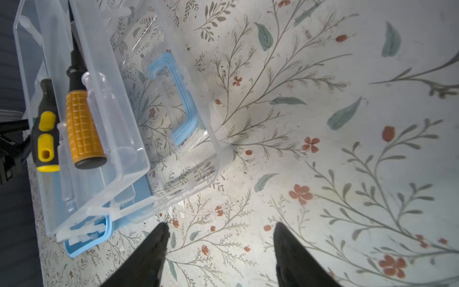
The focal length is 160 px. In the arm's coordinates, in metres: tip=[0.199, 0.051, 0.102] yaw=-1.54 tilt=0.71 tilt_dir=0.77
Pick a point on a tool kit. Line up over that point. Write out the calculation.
Tool kit: pixel (93, 159)
Where the gripper would land: (262, 191)
Error right in the image ≈ -0.084 m
Error up in the image ≈ 0.039 m
Image right, in the arm's axes = (cos(yaw), sin(yaw)) = (cos(-1.54), sin(-1.54)) = (0.031, -1.000)
Image up, in the arm's axes = (-sin(yaw), cos(yaw)) = (1.000, 0.031)
Move = error right × image right + error up × image up = -0.084 × (0.031, -1.000) + 0.039 × (1.000, 0.031) = (0.036, 0.085) m
New position = tip + move = (0.199, 0.051) + (0.036, 0.085) = (0.235, 0.136) m
Length of the move = √(0.036² + 0.085²) = 0.092 m
Lined up already (within 0.02 m)? 0.092 ≥ 0.02, so no
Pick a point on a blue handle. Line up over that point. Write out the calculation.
Blue handle: pixel (165, 61)
Where the gripper would land: (262, 191)
Error right in the image ≈ -0.147 m
Error up in the image ≈ 0.170 m
Image right, in the arm's axes = (cos(yaw), sin(yaw)) = (cos(-1.54), sin(-1.54)) = (0.031, -1.000)
Image up, in the arm's axes = (-sin(yaw), cos(yaw)) = (1.000, 0.031)
Move = error right × image right + error up × image up = -0.147 × (0.031, -1.000) + 0.170 × (1.000, 0.031) = (0.165, 0.152) m
New position = tip + move = (0.199, 0.051) + (0.165, 0.152) = (0.364, 0.203) m
Length of the move = √(0.165² + 0.152²) = 0.224 m
Lined up already (within 0.02 m)? 0.224 ≥ 0.02, so no
